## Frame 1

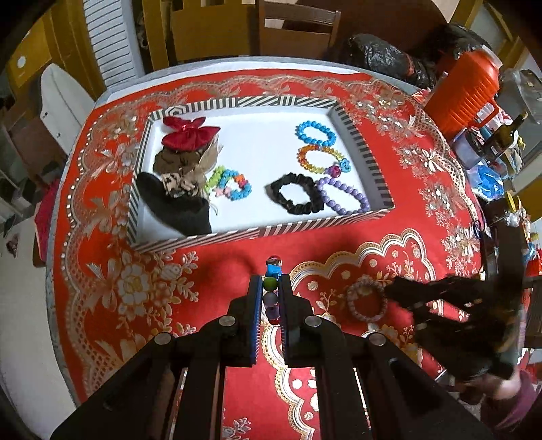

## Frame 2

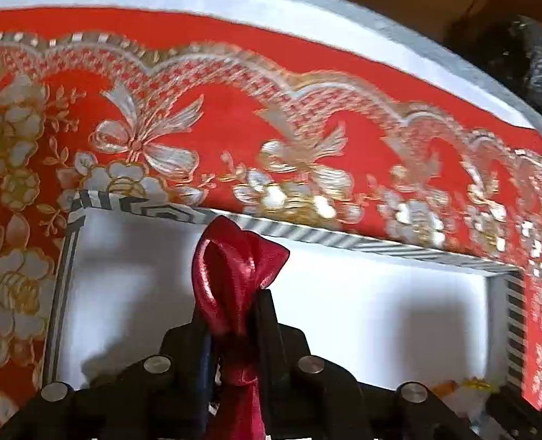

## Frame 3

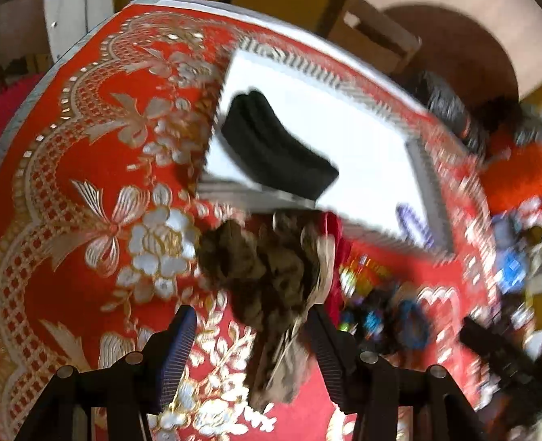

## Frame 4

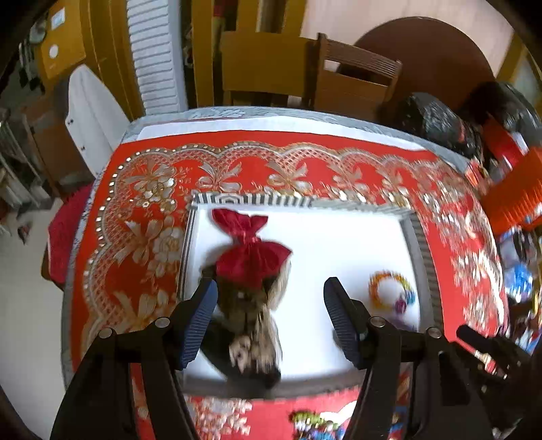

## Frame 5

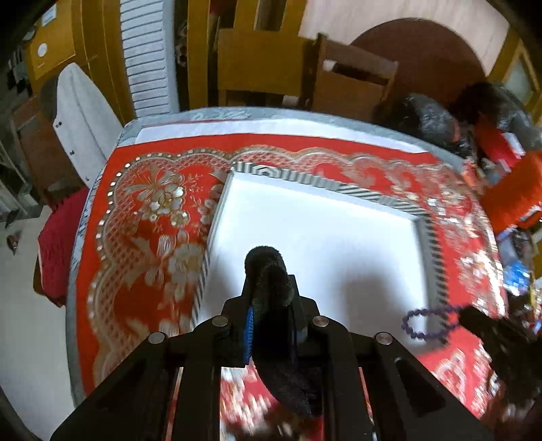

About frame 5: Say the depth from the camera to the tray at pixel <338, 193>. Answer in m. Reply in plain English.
Estimated at 0.280 m.
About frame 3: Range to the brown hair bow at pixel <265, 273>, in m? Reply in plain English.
The depth is 0.143 m.
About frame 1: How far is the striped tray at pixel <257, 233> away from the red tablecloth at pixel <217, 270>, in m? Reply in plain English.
I'd say 0.061 m.
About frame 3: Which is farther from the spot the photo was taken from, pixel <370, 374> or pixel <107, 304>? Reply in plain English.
Pixel <107, 304> is the farther one.
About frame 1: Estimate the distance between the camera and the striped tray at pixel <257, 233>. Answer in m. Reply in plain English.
About 0.217 m from the camera.
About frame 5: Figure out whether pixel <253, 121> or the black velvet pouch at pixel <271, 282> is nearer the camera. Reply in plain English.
The black velvet pouch at pixel <271, 282> is in front.
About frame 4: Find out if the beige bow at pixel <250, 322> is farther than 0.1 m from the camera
yes
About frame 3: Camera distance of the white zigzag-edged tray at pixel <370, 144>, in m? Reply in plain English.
0.312 m or so.
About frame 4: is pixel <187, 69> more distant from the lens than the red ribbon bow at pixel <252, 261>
yes
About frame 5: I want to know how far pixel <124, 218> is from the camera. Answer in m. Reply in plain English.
0.228 m.
